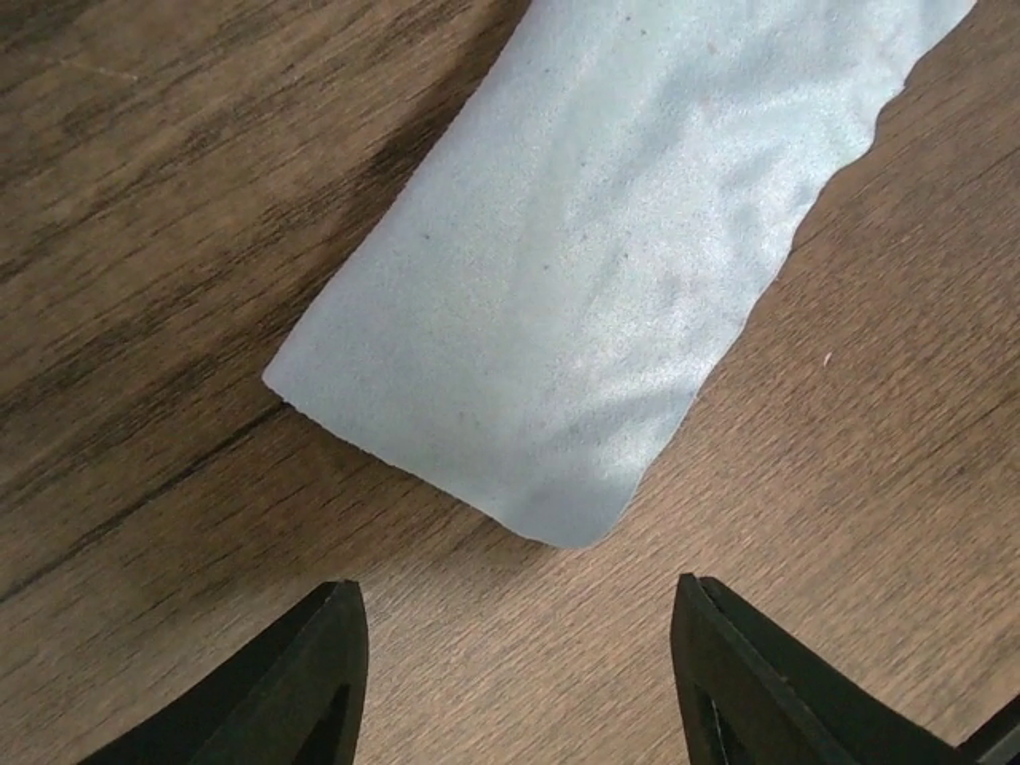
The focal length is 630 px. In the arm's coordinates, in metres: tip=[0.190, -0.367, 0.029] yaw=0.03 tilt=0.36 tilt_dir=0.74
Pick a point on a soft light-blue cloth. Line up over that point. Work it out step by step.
Soft light-blue cloth: at (518, 338)
Where the gripper would land: (488, 554)
Error right in the picture ≈ 0.004 m
Error up in the picture ≈ 0.041 m
Picture right, in the arm's axes = (cos(yaw), sin(yaw)) = (cos(0.03), sin(0.03)) = (1.000, 0.030)
Picture up, in the arm's axes = (-sin(yaw), cos(yaw)) = (-0.030, 1.000)
Move = error right × picture right + error up × picture up = 0.004 × (1.000, 0.030) + 0.041 × (-0.030, 1.000) = (0.003, 0.041) m
Target = tip + move = (0.190, -0.367) + (0.003, 0.041) = (0.193, -0.326) m
Length of the move = √(0.003² + 0.041²) = 0.041 m
Already lined up (within 0.02 m)? 0.041 ≥ 0.02, so no
